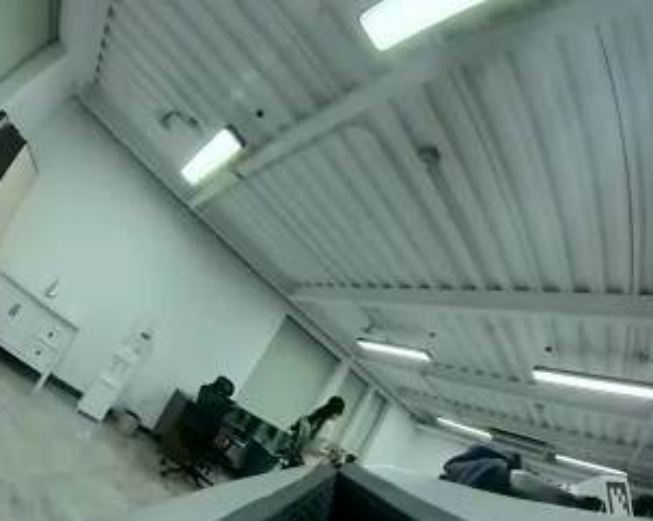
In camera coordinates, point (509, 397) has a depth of 4.23 m.
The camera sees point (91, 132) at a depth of 3.54 m.
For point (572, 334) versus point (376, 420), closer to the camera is point (572, 334).
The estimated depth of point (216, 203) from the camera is 4.27 m.
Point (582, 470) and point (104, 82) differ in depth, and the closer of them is point (104, 82).
